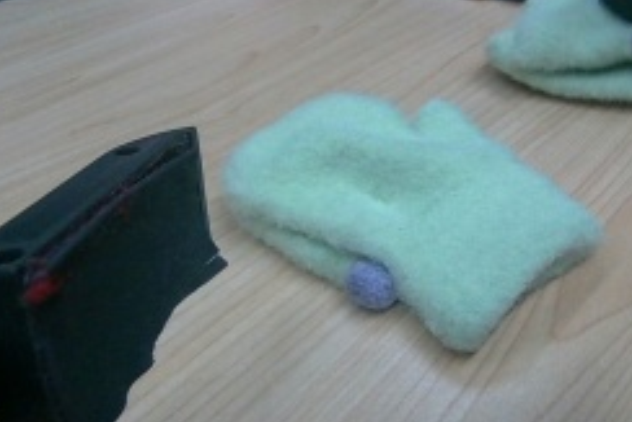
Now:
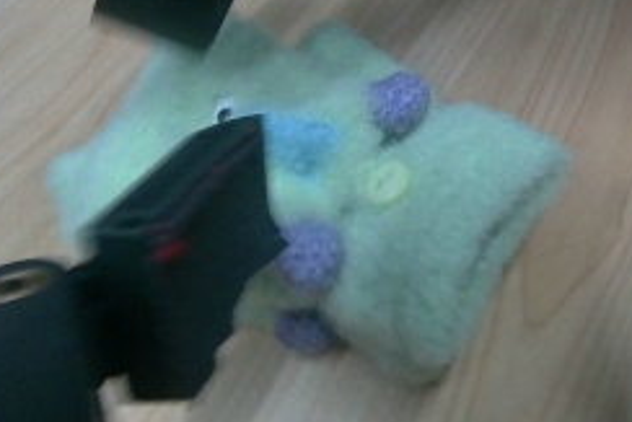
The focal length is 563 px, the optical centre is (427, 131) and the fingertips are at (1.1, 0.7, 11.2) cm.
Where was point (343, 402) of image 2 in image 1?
[386, 346]
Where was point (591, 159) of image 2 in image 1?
out of view
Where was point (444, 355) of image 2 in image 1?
[475, 341]
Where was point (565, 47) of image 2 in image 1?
out of view
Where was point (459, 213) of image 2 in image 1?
[507, 247]
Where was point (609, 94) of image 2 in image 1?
out of view
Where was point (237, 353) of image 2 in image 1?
[300, 295]
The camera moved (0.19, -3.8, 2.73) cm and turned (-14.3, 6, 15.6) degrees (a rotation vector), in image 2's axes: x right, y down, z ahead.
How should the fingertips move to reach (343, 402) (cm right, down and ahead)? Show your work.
Match in image 1: (386, 346)
Lens distortion: small
Corrected for the turn = (386, 346) rotated by (14.3, -6, -15.6) degrees = (369, 209)
Disparity in y = 209 − 402 = -193 px
Pixels from centre = 209 − 131 = 78 px
Depth = (focal length × move down − pixels from centre × move ahead) ÷ disparity = (563 × (-3.8) − 78 × 2.73) ÷ (-193) = (-2139.4 − 212.94) ÷ (-193) = -2352.34 ÷ (-193) = 12.2 cm
Right of the camera = (x − centre x) × depth ÷ focal length = (343 − 427) × 12.2 ÷ 563 = -1.8 cm
Down from the camera = (y − centre y) × depth ÷ focal length = (402 − 131) × 12.2 ÷ 563 = 5.9 cm
From the fingertips = (right, down, depth) − fingertips = (-1.8, 5.9, 12.2) − (1.1, 0.7, 11.2) = (-2.9, 5.2, 1.0) cm
If I closed now, would that point be between the fingertips? no
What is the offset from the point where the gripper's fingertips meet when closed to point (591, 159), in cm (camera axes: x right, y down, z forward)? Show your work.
Match in image 1: out of view, so can't triangulate
Depth by eye ≈ 15.7 cm
Right of the camera = (x − centre x) × depth ÷ focal length = (591 − 427) × 15.7 ÷ 563 = 4.6 cm
Down from the camera = (y − centre y) × depth ÷ focal length = (159 − 131) × 15.7 ÷ 563 = 0.8 cm
From the fingertips = (right, down, depth) − fingertips = (4.6, 0.8, 15.7) − (1.1, 0.7, 11.2) = (3.5, 0.1, 4.5) cm
If I closed now, would that point be between the fingertips? no
